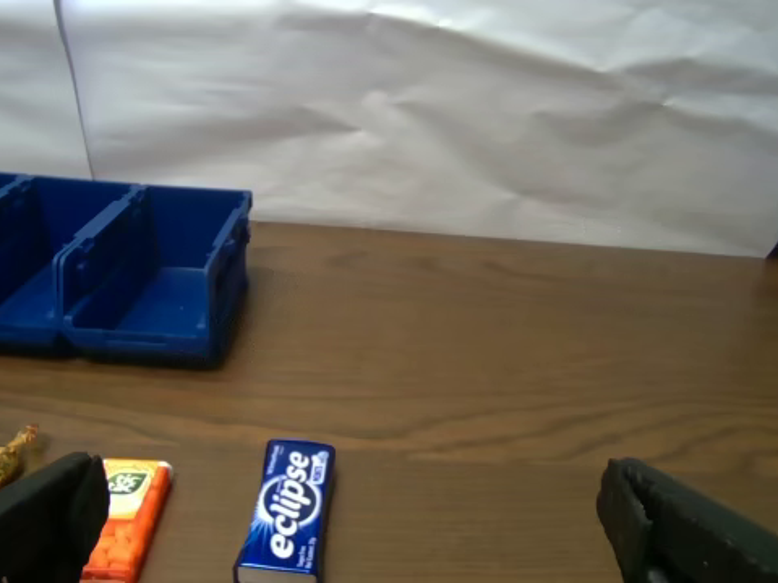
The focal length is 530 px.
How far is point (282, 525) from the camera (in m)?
0.25
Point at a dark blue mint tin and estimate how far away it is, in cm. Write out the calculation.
Pixel: (281, 553)
Edge pixels: (255, 509), (326, 518)
Size in pixels = sqrt((326 - 255)^2 + (518 - 509)^2) = 72 px
Real size ≈ 3.4 cm
Distance = focal length * real size / size in pixels = 530 * 3.4 / 72 = 25.0 cm
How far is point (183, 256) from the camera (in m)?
0.49
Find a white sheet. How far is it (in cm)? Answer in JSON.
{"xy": [605, 122], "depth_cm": 55.8}
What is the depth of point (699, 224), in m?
0.62
